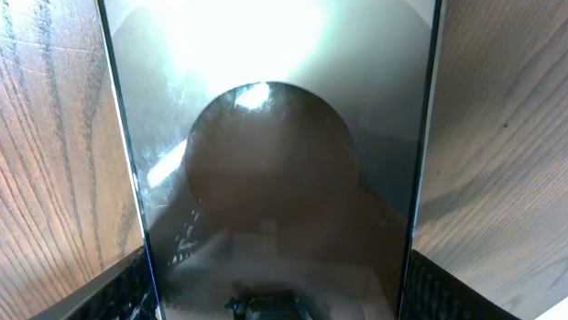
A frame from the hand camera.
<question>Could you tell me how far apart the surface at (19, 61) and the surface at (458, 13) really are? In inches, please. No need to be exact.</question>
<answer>Close to 9 inches.</answer>
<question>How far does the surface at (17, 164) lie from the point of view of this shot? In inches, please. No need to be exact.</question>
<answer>Somewhere near 7 inches.</answer>
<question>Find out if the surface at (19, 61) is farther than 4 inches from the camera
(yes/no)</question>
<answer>Yes.</answer>
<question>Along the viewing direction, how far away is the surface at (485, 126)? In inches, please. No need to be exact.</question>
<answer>It's 8 inches away.</answer>
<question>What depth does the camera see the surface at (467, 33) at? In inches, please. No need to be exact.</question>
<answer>Roughly 6 inches.</answer>
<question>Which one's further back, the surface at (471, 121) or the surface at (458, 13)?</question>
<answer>That's the surface at (471, 121).</answer>
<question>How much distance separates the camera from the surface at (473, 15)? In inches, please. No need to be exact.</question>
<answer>The camera is 6 inches from the surface at (473, 15).</answer>
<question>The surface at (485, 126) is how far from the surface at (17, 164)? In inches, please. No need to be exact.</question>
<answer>My estimate is 12 inches.</answer>
